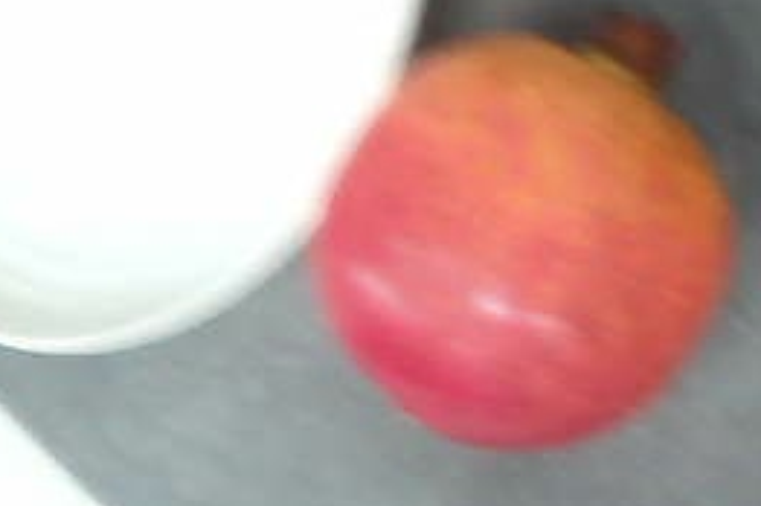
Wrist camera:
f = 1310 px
Input: Looking at the picture, what's the actual width of the fruit at pixel (521, 257) in inches?
Output: I'd say 3.0 inches.
Input: What's the camera depth reading for the fruit at pixel (521, 257) in inches?
Output: About 8.9 inches from the camera.
